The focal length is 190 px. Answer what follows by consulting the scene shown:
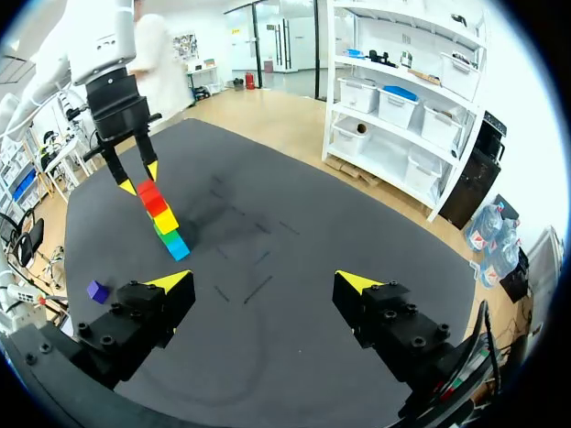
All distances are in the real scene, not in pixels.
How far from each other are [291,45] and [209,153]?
3.740 metres

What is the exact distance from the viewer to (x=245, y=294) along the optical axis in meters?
0.265

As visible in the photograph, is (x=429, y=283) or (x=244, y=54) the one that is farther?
(x=244, y=54)

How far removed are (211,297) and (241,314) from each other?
5.4 centimetres

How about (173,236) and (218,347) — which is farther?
(173,236)

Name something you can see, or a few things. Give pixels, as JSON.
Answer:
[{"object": "purple cube", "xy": [98, 290]}]

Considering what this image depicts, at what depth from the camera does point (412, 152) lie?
1.237 meters

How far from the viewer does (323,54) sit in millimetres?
2415

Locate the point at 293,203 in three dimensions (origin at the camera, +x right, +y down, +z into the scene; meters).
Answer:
(0.016, -0.020, 0.386)

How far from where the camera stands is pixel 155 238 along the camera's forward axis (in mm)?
324

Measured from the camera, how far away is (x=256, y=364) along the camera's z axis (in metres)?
0.196

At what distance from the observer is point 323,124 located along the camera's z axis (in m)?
2.296

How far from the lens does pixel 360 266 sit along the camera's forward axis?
0.294 m

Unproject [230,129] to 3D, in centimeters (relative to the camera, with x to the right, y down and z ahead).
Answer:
(-67.7, -105.5, 219.5)

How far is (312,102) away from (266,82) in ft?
4.506

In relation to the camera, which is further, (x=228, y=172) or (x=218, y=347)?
(x=228, y=172)

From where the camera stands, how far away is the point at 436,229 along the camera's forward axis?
1.179 meters

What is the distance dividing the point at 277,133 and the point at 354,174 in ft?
3.463
